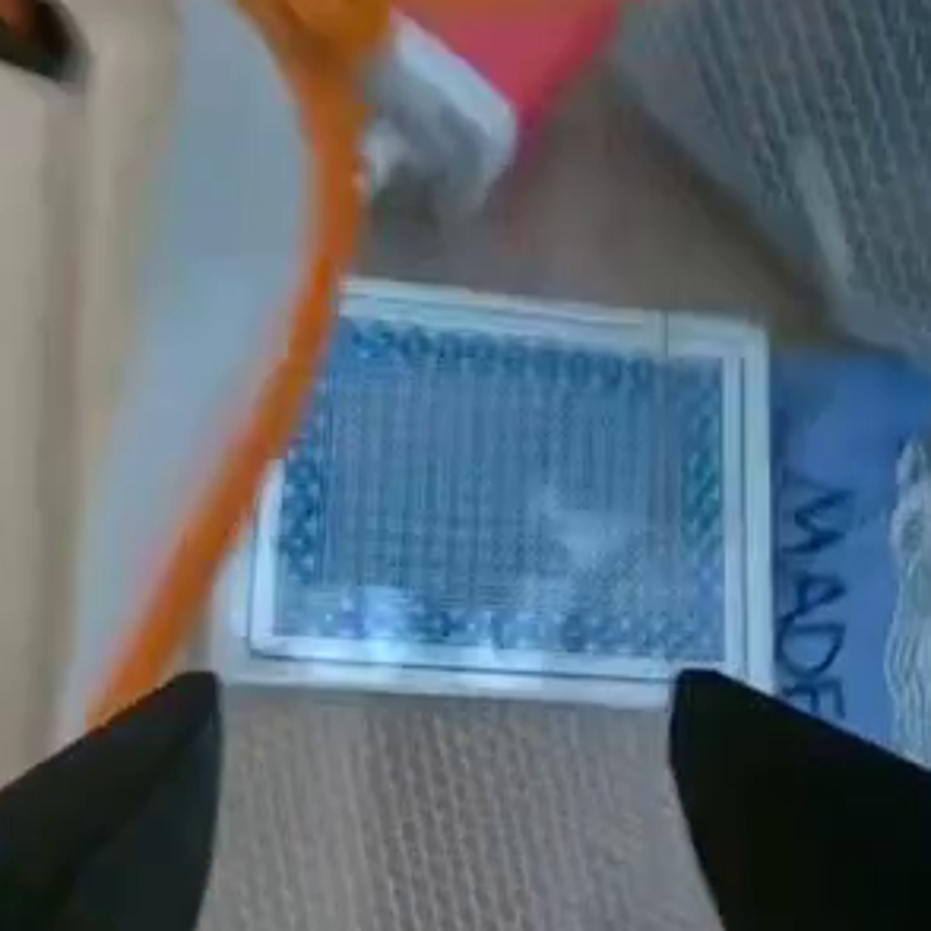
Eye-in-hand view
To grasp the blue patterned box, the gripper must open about 9.3 cm.
